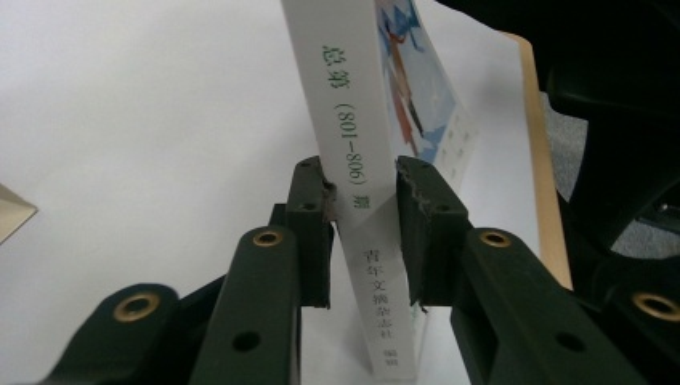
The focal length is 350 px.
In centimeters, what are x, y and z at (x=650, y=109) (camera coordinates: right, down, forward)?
(26.7, -7.1, 29.7)

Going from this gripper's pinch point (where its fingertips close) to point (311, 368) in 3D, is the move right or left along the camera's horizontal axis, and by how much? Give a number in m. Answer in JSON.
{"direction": "left", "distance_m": 0.021}

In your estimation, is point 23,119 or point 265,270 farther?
point 23,119

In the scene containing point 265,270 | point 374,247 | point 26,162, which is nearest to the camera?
point 265,270

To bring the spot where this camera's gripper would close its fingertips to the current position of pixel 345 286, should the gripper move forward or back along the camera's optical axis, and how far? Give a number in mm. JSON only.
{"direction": "forward", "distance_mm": 54}

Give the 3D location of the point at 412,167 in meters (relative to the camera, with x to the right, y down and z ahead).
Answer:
(0.022, -0.007, 0.102)

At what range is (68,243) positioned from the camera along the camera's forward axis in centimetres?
16.7

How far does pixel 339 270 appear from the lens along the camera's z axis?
0.17 metres

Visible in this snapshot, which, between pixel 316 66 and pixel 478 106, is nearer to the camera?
pixel 316 66

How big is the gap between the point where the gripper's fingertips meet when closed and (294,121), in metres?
0.15

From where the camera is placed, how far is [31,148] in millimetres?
208

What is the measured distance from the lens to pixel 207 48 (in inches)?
12.06

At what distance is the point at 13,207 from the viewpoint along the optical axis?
0.582 feet

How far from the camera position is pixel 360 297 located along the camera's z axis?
111 millimetres

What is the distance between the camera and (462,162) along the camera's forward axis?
0.23 meters

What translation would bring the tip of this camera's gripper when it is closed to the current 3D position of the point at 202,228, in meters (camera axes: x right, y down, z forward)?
(-0.081, 0.017, 0.068)

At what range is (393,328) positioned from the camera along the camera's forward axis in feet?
0.37

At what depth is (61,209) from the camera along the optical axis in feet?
0.59

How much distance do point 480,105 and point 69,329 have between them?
29.7 centimetres

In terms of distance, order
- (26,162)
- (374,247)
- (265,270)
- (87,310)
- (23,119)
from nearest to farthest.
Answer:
(265,270) < (374,247) < (87,310) < (26,162) < (23,119)

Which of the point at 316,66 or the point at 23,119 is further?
the point at 23,119

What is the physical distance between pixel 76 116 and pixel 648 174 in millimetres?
505

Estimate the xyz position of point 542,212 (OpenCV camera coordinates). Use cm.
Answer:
(12.5, 1.2, 21.2)

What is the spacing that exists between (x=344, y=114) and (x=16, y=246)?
0.18 m

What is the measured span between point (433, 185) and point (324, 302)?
0.04 metres

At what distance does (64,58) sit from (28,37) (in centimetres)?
5.2

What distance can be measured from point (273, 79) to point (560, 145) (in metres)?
1.43
